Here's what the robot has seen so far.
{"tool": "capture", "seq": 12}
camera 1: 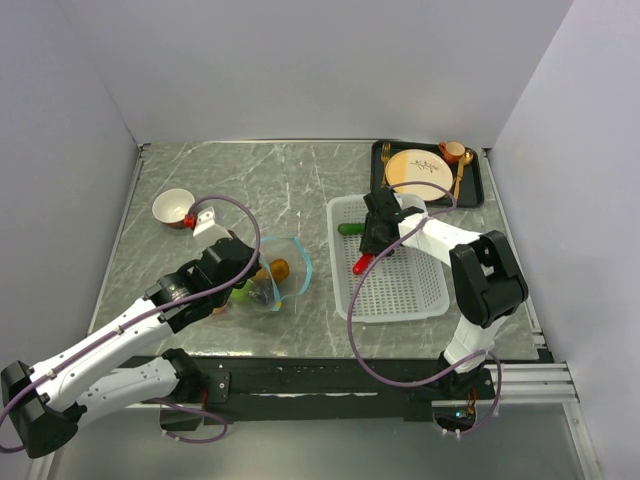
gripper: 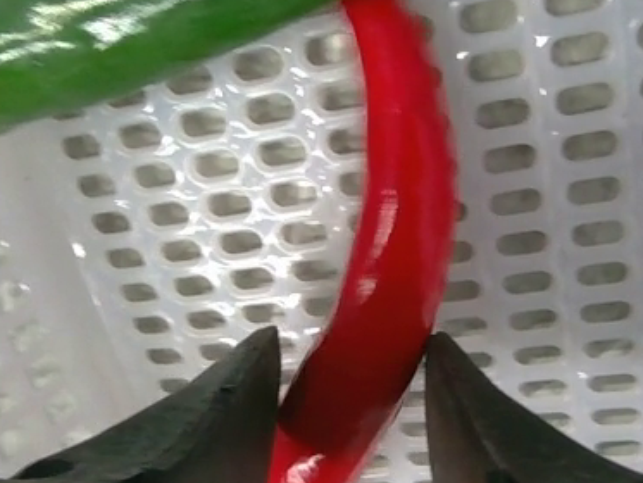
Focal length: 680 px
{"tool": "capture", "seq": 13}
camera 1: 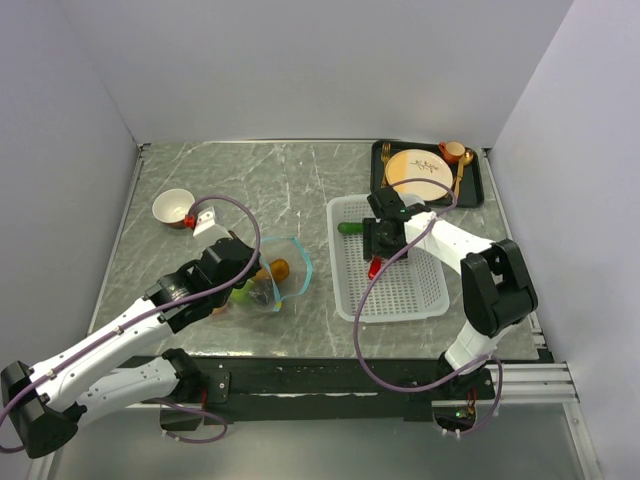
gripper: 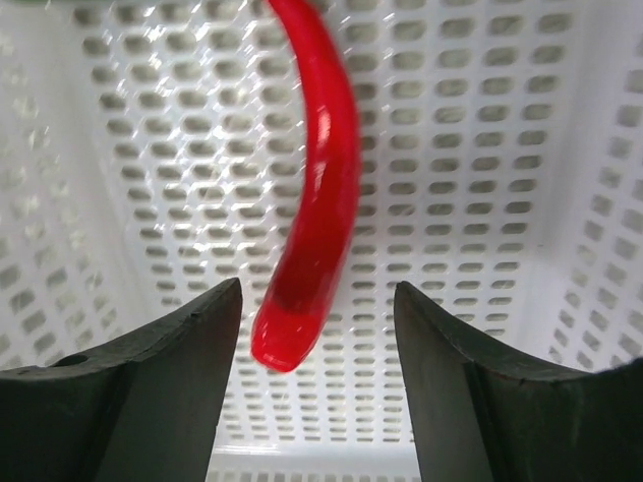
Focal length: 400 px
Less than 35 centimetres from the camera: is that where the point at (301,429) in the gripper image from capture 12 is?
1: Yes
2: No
1: Yes

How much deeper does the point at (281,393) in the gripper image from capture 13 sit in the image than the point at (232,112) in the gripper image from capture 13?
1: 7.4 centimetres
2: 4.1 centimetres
1: 7.4 centimetres

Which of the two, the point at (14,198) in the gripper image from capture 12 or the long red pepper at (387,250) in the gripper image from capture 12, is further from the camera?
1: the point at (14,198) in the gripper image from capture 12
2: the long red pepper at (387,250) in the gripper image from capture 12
1: the point at (14,198) in the gripper image from capture 12

